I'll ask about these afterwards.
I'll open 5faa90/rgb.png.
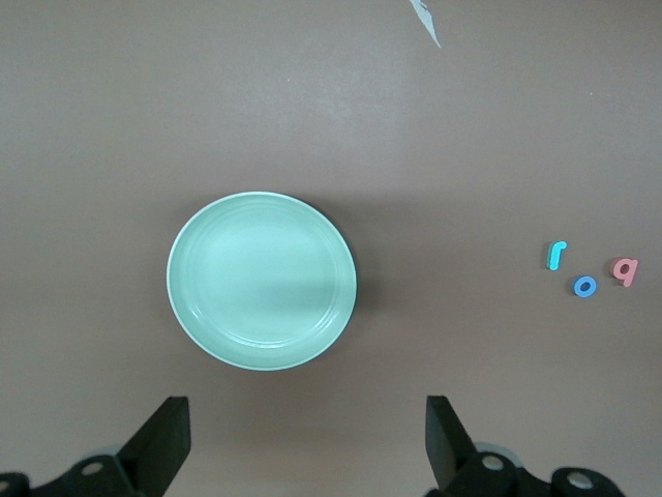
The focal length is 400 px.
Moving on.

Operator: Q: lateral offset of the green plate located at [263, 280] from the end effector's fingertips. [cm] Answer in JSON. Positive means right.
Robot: {"right_cm": -6.8}
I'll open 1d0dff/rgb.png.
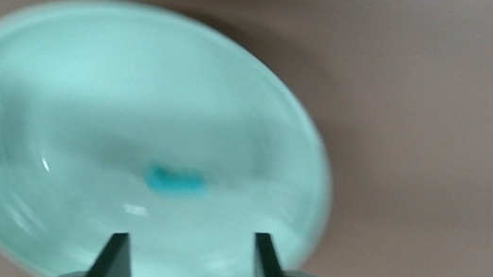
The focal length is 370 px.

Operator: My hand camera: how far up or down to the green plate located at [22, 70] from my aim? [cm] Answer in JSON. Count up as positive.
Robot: {"up_cm": 8.1}
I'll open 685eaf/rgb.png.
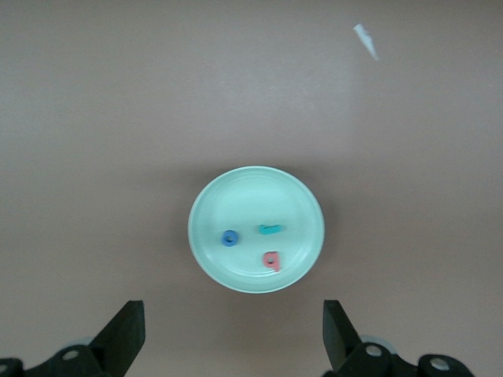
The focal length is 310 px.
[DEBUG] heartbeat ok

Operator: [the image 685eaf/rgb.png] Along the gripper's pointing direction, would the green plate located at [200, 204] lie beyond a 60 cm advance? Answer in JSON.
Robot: {"estimate": false}
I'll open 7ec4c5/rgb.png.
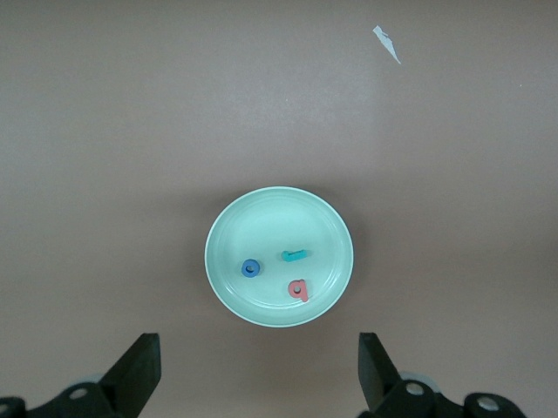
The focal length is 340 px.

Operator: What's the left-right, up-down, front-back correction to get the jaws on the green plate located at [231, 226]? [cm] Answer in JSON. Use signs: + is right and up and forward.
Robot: {"right_cm": -5.8, "up_cm": 1.8, "forward_cm": 29.4}
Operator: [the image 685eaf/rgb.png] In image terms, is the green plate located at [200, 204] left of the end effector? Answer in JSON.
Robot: {"estimate": true}
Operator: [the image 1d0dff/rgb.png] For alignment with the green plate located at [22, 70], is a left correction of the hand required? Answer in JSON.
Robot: {"estimate": true}
